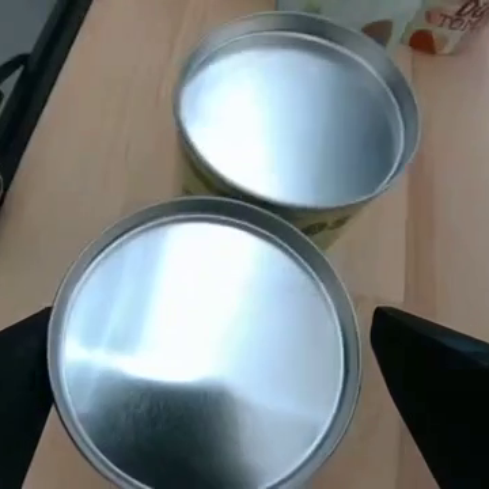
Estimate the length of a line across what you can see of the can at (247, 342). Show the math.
Real size ≈ 6.4 cm
Opposite edges: (48, 342), (357, 342)
Size in pixels = 357 - 48 = 309 px
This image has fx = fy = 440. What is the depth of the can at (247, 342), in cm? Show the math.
Distance = focal length · real size / size in pixels = 440 · 6.4 / 309 = 9.1 cm
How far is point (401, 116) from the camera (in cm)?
12.2
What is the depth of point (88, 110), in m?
0.233
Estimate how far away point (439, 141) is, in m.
0.240
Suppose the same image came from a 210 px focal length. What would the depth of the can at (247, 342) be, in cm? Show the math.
Distance = focal length · real size / size in pixels = 210 · 6.4 / 309 = 4.3 cm
